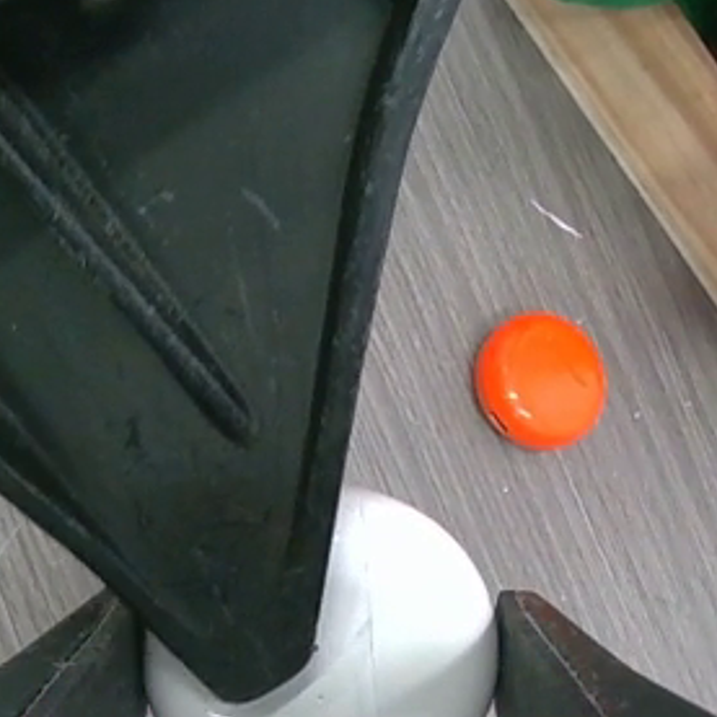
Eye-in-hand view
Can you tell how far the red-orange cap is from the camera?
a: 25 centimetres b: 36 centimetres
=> b
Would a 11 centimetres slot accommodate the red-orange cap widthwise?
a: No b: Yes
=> b
